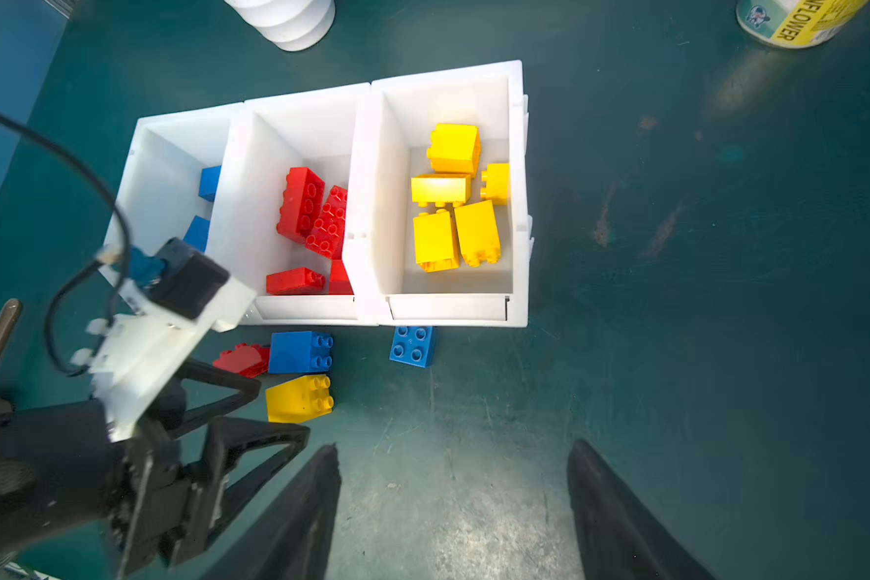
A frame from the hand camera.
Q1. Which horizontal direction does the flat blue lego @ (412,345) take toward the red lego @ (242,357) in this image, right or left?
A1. left

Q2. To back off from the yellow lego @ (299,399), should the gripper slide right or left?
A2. right

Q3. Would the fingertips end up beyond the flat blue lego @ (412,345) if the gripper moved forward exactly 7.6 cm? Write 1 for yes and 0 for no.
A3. 0

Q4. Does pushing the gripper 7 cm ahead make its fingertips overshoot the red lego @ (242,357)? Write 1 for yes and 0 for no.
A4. 0

